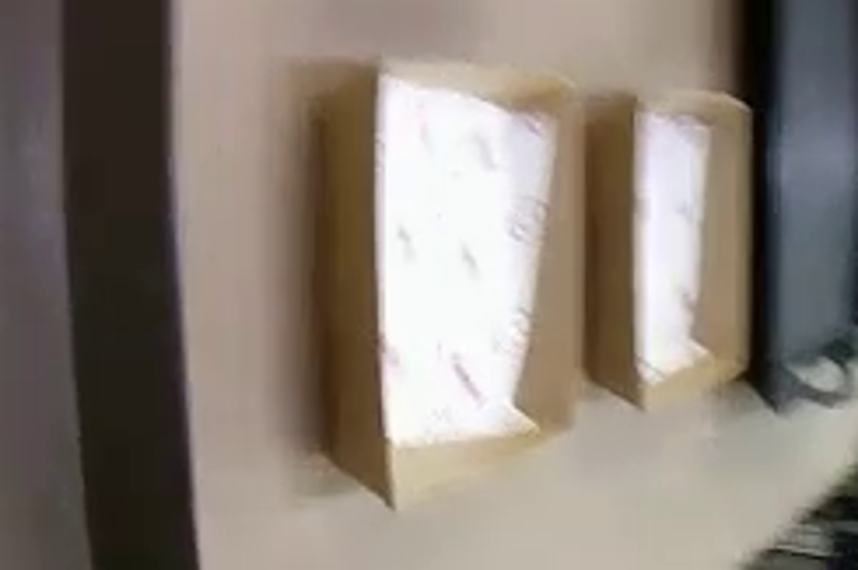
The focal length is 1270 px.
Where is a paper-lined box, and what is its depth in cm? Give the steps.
Pixel: (450, 159)
Edges: (451, 68), (451, 484)
Span in the image = 484 − 68 = 416 px
Actual span ≈ 15.5 cm
Distance from the camera = focal length × actual span / span in the image = 1270 × 15.5 / 416 = 47.3 cm
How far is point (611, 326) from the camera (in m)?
0.58
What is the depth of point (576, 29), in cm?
56.5
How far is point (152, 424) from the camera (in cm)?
32.6
